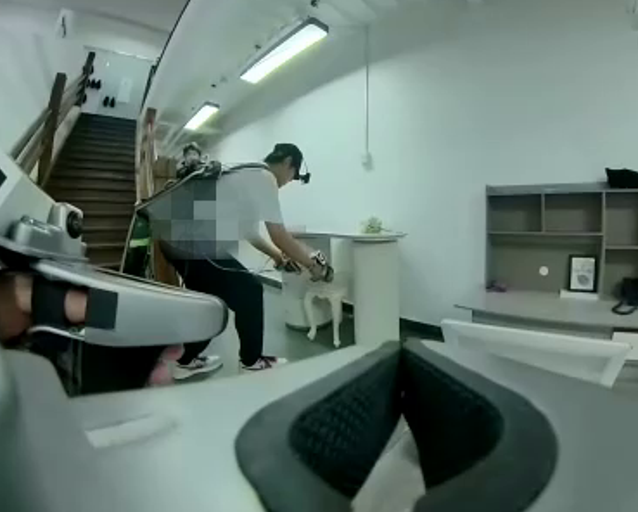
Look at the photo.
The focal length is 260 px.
Q1. What's the extra depth of the point at <313, 192> beyond the point at <348, 182> in cm?
A1. Around 37 centimetres

Q2. The point at <481, 218>: more than 300 centimetres from the lens or not? Return a boolean.
A2. False

Q3. distance from camera to the point at <455, 225> in cm?
A3. Around 149 centimetres

Q4. Let me check the distance from the point at <460, 315> to the point at <455, 225>. [cm]
A4. Around 61 centimetres

Q5. The point at <431, 208> or the point at <510, 116>, farther from camera?
A5. The point at <431, 208>

Q6. Tell me how far it is between the point at <510, 116> and the point at <313, 192>. [cm]
A6. Around 186 centimetres

